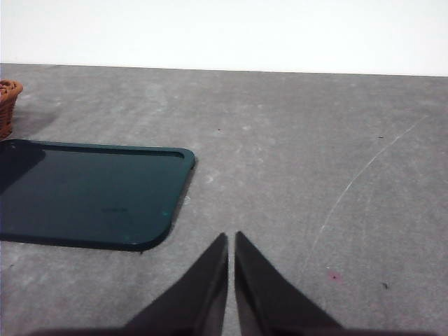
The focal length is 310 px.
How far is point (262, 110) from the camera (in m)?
0.520
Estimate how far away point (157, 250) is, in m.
0.271
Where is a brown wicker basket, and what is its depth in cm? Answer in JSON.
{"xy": [10, 87], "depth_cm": 43.0}
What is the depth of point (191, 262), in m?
0.260
